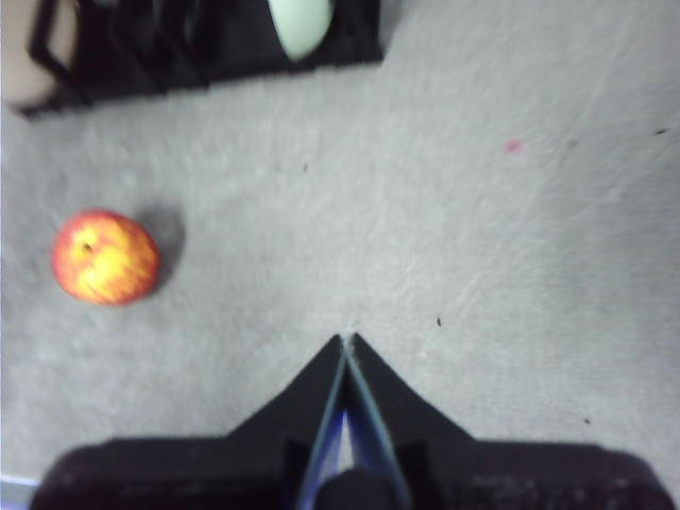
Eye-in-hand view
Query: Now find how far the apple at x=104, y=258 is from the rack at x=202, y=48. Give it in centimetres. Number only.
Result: 21.8
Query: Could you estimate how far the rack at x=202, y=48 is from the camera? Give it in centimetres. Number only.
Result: 44.5
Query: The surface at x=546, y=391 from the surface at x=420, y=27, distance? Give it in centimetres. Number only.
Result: 29.0
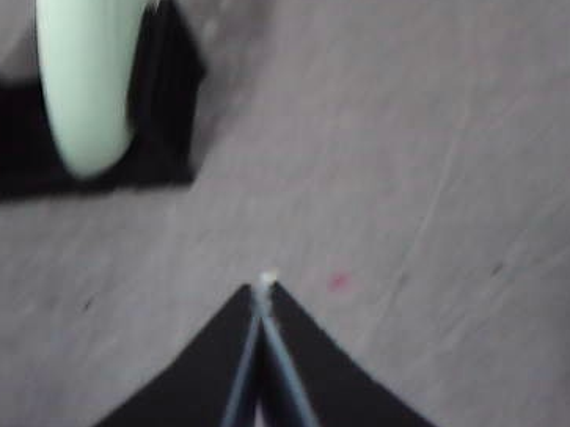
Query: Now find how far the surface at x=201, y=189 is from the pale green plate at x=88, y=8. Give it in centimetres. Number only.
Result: 15.8
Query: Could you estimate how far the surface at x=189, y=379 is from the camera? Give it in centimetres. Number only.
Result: 9.3
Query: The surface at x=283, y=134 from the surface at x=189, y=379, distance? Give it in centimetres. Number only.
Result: 40.4
